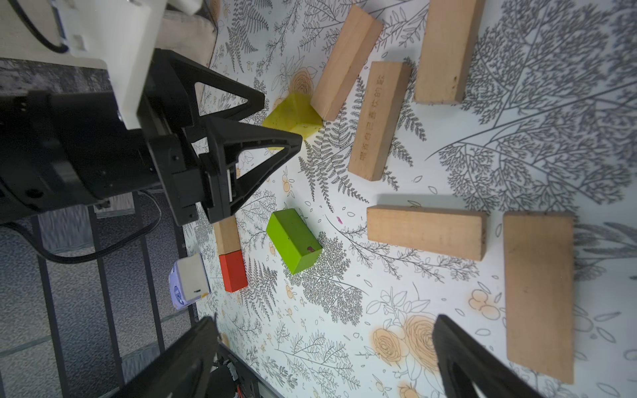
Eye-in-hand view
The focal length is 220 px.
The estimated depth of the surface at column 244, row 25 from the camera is 11.6 inches.
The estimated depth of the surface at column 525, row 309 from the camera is 4.5 inches.
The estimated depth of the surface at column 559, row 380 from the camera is 4.7 inches.
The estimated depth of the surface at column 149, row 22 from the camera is 3.0 inches.
